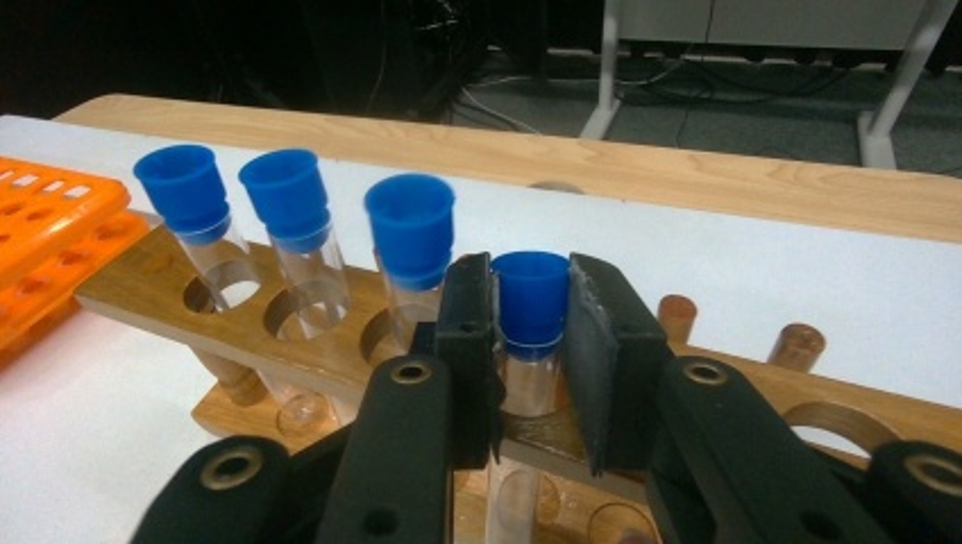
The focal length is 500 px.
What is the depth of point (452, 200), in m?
0.084
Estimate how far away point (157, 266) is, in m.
0.147
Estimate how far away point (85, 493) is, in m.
0.188
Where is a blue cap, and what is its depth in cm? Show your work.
Position in the image: (409, 202)
Endpoints: (409, 175), (409, 289)
Apparent size = 289 - 175 = 114 px
True size ~ 2.0 cm
Distance from the camera = focal length * true size / apparent size = 500 * 2.0 / 114 = 8.8 cm
